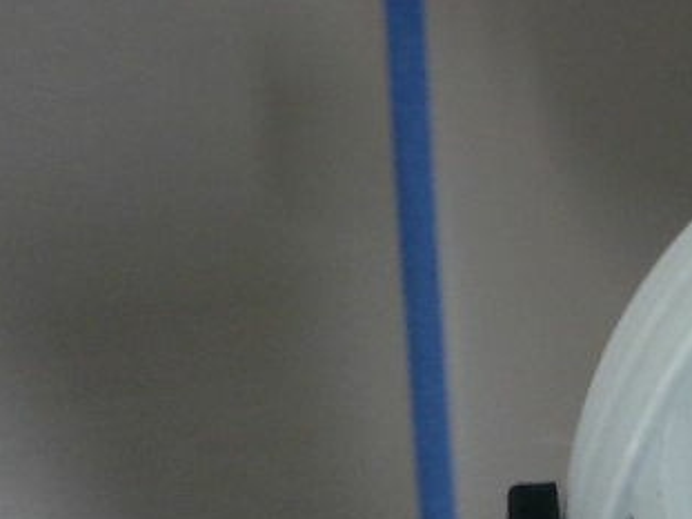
### If I'm looking through this camera, how far away is the spot at (688,70)?
A. 25.8 centimeters B. 42.8 centimeters C. 15.6 centimeters
A

### How far away from the viewer does the spot at (410,74) sit?
A. 52.4 centimeters B. 25.0 centimeters
B

### What is the depth value of the spot at (223,74)?
A. 24.5 centimeters B. 34.3 centimeters
A

### How much is the distance from the spot at (223,74) to the spot at (270,165)?
A. 0.3 centimeters B. 2.4 centimeters C. 1.2 centimeters D. 0.6 centimeters
B

### Using depth, how far is the spot at (36,157) from the spot at (81,453)?
A. 3.4 centimeters B. 5.0 centimeters C. 7.4 centimeters
C

### the depth at the spot at (270,165)?
A. 40.8 centimeters B. 25.2 centimeters
B

### Can you estimate how far the spot at (410,74) is from the spot at (299,23)?
A. 2.9 centimeters B. 1.1 centimeters C. 0.7 centimeters D. 1.8 centimeters
A

